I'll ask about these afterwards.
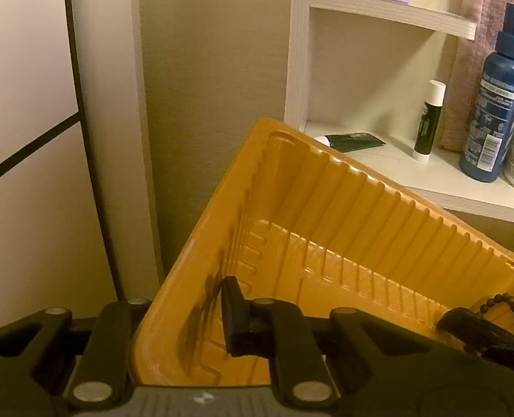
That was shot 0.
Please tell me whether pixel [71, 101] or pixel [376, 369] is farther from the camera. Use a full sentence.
Checking pixel [71, 101] against pixel [376, 369], the farther from the camera turns out to be pixel [71, 101].
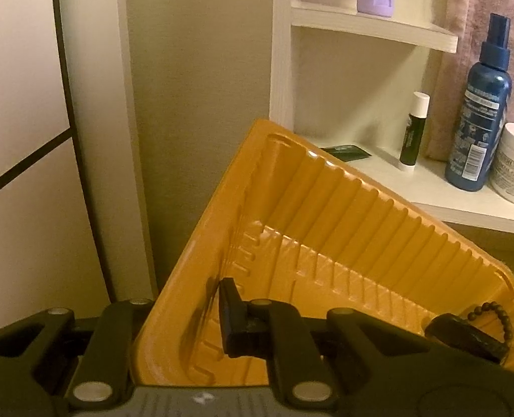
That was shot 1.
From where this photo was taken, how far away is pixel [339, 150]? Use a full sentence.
From the viewpoint of this photo, pixel [339, 150] is 375 millimetres away.
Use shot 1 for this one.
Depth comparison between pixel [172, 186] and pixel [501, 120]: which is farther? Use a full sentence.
Between pixel [172, 186] and pixel [501, 120], the more distant from the lens is pixel [172, 186].
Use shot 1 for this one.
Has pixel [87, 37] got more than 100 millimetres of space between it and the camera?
Yes.
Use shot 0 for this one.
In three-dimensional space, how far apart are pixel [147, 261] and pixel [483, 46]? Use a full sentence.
In the real scene, pixel [147, 261] and pixel [483, 46] are separated by 514 millimetres, point to point.
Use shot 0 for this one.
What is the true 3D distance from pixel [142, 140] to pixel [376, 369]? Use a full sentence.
The direct distance between pixel [142, 140] and pixel [376, 369] works out to 403 millimetres.
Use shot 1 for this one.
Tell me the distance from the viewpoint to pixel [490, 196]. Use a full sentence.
The depth of pixel [490, 196] is 334 millimetres.
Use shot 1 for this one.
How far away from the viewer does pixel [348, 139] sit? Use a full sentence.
Pixel [348, 139] lies at roughly 399 millimetres from the camera.
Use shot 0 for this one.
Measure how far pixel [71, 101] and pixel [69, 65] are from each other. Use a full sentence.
Pixel [69, 65] lies at a distance from pixel [71, 101] of about 43 millimetres.
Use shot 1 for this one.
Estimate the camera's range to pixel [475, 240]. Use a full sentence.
Pixel [475, 240] sits 451 millimetres from the camera.
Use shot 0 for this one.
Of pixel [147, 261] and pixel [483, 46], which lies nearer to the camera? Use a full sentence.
Weighing pixel [147, 261] against pixel [483, 46] for camera distance, the nearer is pixel [483, 46].
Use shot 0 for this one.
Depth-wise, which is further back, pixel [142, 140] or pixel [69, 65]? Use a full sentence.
As for pixel [142, 140] and pixel [69, 65], the farther away is pixel [142, 140].
